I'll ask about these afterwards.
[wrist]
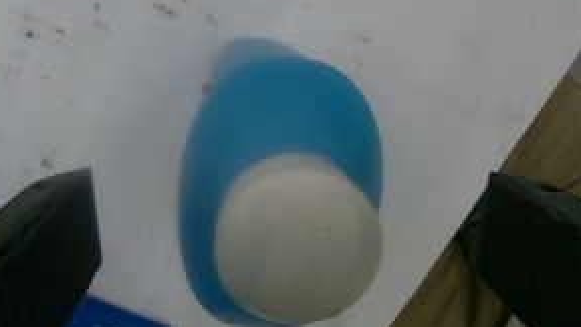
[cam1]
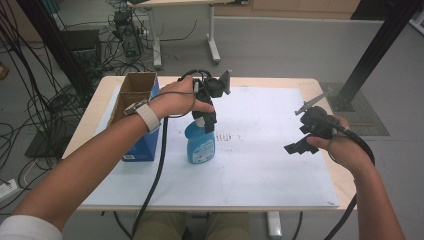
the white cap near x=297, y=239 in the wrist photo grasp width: 32 mm
